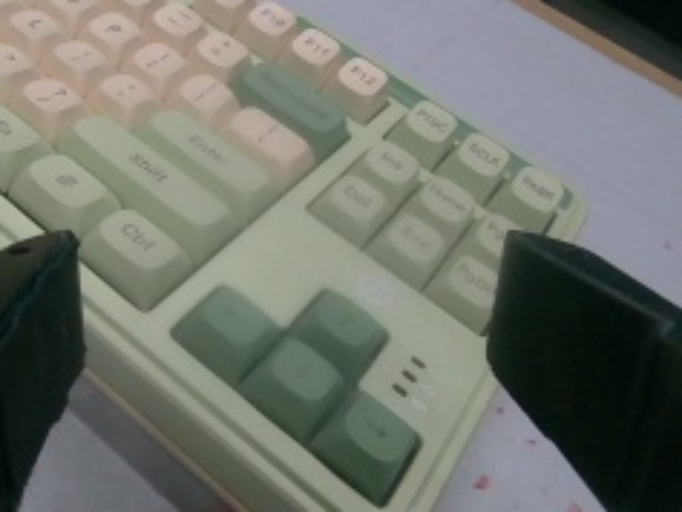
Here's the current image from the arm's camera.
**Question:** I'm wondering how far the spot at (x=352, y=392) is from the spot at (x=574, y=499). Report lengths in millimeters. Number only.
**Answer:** 79

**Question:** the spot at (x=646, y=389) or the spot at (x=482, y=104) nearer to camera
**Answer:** spot at (x=646, y=389)

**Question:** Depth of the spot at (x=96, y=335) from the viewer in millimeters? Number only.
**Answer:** 131

